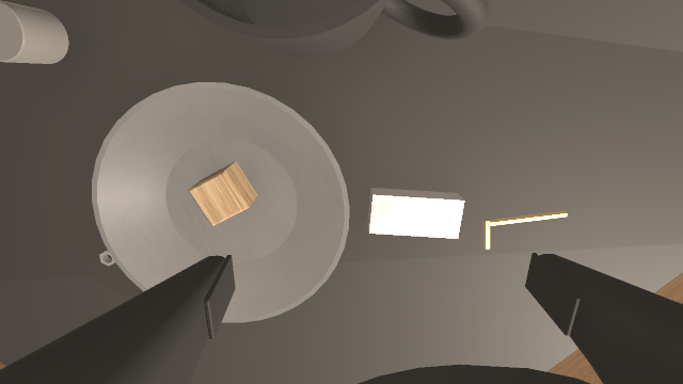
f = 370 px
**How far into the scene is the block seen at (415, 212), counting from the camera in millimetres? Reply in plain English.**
Close to 222 millimetres.

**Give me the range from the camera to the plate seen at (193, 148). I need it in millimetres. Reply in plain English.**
About 221 millimetres.

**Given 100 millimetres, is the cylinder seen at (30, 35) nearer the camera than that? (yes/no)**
No

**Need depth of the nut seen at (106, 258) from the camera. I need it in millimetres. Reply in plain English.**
245 millimetres, roughly.

